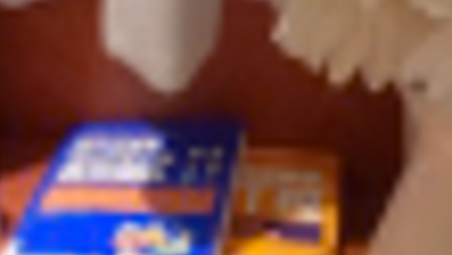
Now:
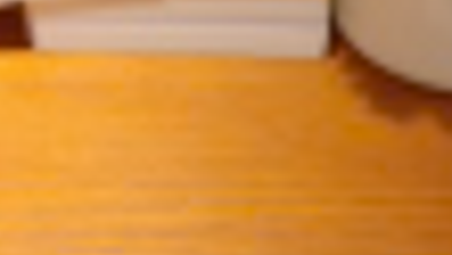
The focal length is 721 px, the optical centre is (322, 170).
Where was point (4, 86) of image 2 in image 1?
out of view
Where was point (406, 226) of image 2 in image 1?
out of view
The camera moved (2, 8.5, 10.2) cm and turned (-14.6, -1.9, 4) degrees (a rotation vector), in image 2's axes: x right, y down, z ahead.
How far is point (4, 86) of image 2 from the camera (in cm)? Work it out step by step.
In image 1: out of view, so can't triangulate
Estimated depth: about 33.5 cm
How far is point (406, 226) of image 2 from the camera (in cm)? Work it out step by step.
In image 1: out of view, so can't triangulate
Estimated depth: about 28.7 cm
